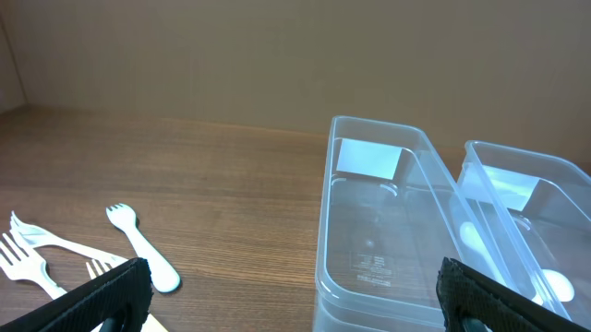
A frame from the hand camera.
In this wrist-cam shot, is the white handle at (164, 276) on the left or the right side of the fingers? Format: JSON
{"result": "left"}
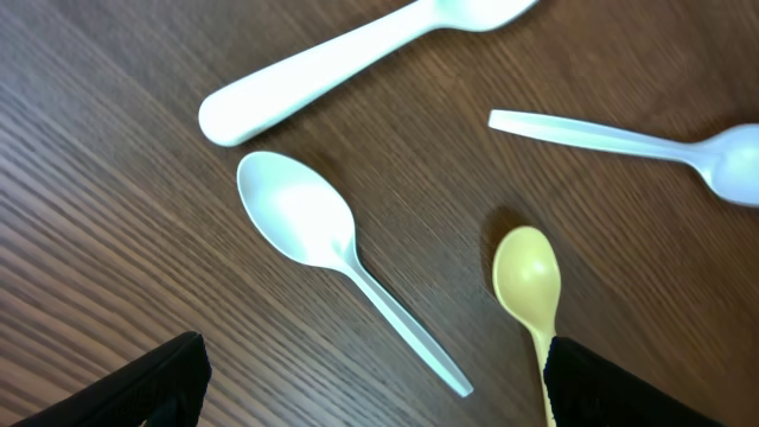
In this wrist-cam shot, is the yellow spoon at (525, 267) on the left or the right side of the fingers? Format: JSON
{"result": "right"}
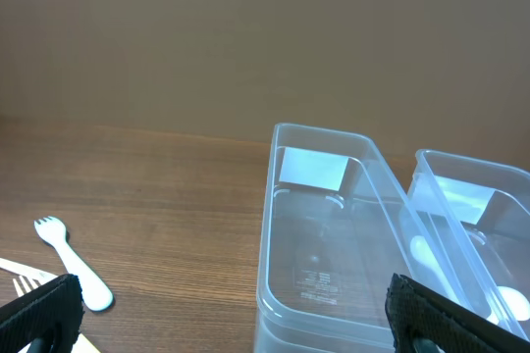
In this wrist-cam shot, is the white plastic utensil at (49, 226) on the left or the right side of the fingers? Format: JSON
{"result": "left"}
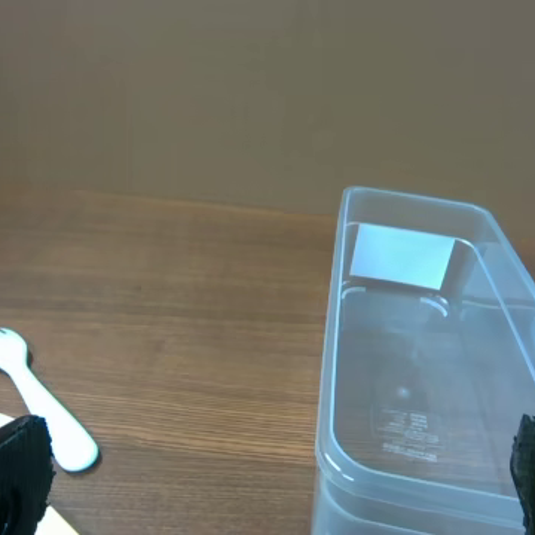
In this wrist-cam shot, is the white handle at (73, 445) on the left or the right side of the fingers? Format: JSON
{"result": "left"}
